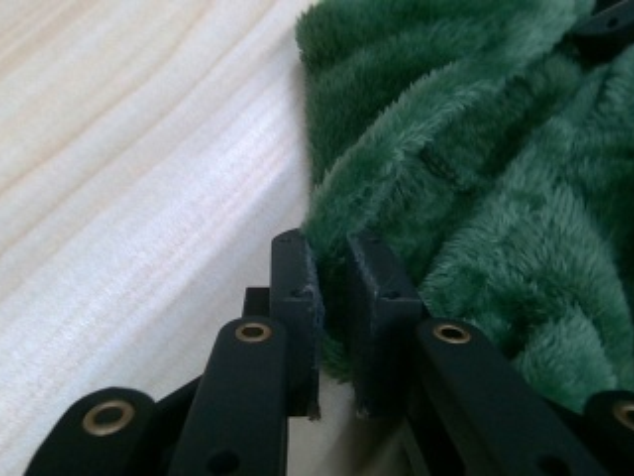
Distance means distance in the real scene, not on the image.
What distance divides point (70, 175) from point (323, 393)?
9.8 cm

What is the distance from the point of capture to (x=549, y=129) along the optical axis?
0.326ft

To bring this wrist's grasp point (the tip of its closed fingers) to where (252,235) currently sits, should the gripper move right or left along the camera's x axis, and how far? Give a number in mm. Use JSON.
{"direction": "left", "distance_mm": 21}

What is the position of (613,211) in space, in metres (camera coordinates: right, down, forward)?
(0.061, -0.006, 0.093)

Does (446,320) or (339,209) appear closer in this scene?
(446,320)

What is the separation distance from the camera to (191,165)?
13.3 cm

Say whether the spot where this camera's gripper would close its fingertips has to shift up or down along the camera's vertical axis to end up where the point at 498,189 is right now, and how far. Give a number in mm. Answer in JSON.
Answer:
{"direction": "up", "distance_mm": 18}

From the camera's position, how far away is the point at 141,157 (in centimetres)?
13.1

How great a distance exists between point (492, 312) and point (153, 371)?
8.6 cm

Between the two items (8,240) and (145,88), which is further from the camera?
(145,88)

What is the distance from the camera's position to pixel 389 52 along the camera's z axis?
117 millimetres

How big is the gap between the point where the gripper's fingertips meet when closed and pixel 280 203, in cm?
3.0

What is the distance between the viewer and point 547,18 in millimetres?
118

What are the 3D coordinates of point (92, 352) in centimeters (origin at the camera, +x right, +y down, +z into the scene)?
(-6.1, 3.1, 11.3)

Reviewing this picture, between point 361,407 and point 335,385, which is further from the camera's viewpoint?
point 335,385

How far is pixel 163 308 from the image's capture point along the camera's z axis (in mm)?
119

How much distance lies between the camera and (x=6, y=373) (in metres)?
0.11

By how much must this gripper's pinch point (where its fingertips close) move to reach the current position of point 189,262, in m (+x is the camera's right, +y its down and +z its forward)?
(-0.039, 0.000, 0.010)

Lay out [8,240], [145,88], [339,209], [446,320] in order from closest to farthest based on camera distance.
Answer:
[446,320] → [339,209] → [8,240] → [145,88]

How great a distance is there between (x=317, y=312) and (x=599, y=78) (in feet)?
0.29

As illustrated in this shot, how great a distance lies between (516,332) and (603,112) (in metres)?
0.05

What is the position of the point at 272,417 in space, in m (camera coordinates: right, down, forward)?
(-0.006, 0.023, 0.054)

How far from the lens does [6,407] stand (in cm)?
10.6

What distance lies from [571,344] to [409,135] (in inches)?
2.07

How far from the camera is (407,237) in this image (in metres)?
0.10

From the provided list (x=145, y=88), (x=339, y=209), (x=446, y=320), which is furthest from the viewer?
(x=145, y=88)

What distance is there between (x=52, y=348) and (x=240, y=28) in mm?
120
